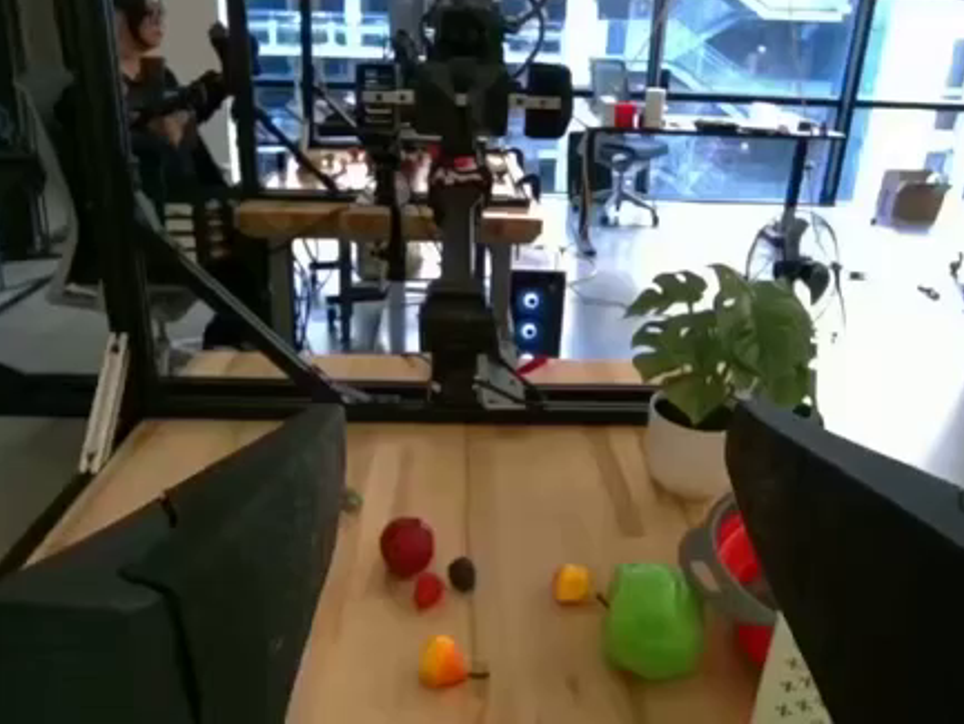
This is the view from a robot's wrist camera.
From this vantage point, how far off is the green apple (cm)? Tell me briefly.
Somewhere near 49.9 centimetres.
Looking at this wrist-camera photo, should the end effector go up or down to be pointed right at the green apple? Tell me briefly.
Nudge it down.
Is the green apple left or right of the gripper, and by how much (cm)? Tell me briefly.
My estimate is 10.6 centimetres to the right.
